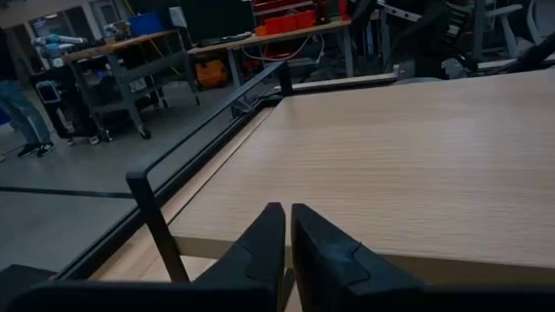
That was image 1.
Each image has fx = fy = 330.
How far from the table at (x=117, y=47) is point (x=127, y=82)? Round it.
1 foot.

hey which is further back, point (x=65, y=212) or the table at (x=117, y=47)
The table at (x=117, y=47).

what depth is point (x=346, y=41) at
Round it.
10 feet.

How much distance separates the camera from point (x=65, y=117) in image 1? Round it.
11 feet.

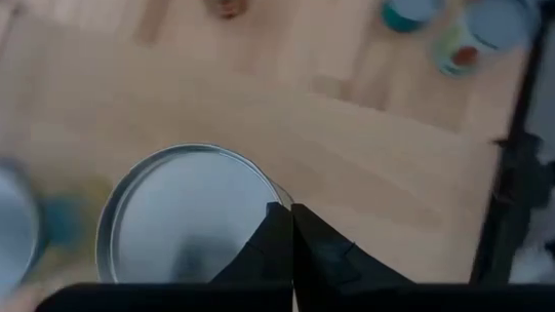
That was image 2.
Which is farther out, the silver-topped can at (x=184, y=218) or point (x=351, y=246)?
The silver-topped can at (x=184, y=218).

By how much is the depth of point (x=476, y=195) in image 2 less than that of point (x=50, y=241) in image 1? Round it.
6 feet.

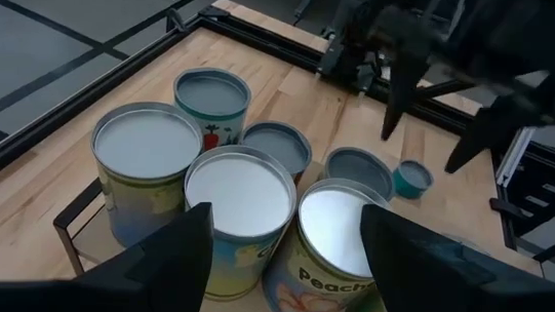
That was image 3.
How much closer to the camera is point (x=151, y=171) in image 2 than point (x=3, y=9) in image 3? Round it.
7 feet.

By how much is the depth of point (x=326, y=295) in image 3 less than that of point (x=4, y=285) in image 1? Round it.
5 feet.

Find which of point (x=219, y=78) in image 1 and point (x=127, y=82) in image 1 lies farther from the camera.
Point (x=219, y=78) in image 1.

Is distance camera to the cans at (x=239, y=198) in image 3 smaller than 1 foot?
Yes.

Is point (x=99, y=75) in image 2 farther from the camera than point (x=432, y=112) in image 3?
No.

